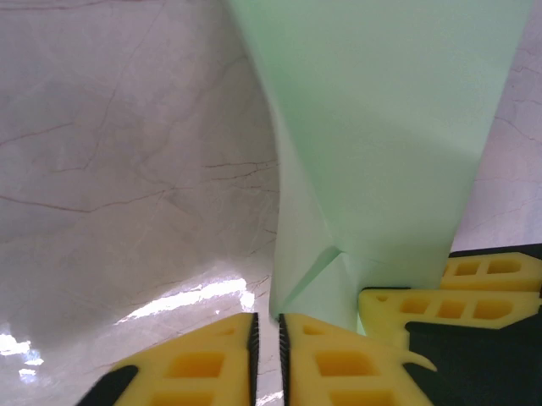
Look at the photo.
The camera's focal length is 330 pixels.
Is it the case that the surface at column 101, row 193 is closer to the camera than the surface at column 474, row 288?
Yep.

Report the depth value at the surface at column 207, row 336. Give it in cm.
Approx. 7.4cm.

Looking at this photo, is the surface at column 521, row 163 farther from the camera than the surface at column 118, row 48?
Yep.

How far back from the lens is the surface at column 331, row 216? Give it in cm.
Approx. 12.7cm.

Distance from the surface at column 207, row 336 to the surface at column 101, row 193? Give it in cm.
Approx. 5.0cm.

